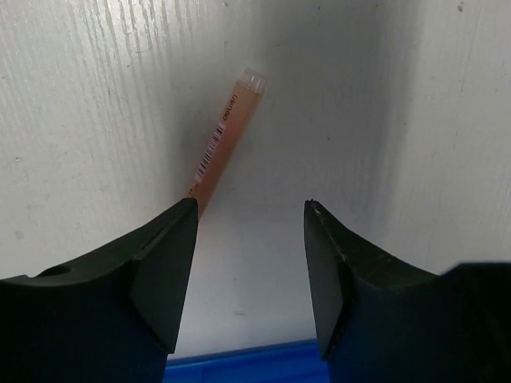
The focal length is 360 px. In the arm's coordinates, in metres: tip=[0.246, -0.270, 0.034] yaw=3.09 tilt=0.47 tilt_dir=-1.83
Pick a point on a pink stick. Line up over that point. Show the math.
Pink stick: pixel (223, 133)
Going straight down, the gripper lands at: (246, 184)
Error right in the image ≈ -0.009 m
Error up in the image ≈ 0.028 m
Image right, in the arm's axes = (cos(yaw), sin(yaw)) = (cos(3.09), sin(3.09)) = (-0.999, 0.052)
Image up, in the arm's axes = (-sin(yaw), cos(yaw)) = (-0.052, -0.999)
Move = error right × image right + error up × image up = -0.009 × (-0.999, 0.052) + 0.028 × (-0.052, -0.999) = (0.008, -0.028) m
Goal = tip + move = (0.246, -0.270) + (0.008, -0.028) = (0.254, -0.298) m
Distance to move = √(0.008² + (-0.028)²) = 0.029 m
Lined up already (within 0.02 m)? 0.029 ≥ 0.02, so no
